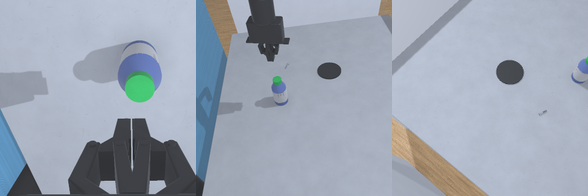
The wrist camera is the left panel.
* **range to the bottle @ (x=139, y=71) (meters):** 0.244
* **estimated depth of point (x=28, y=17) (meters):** 0.340
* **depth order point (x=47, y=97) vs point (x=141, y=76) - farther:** point (x=47, y=97)
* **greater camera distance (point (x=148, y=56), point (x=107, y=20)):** point (x=107, y=20)
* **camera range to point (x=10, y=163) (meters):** 0.536
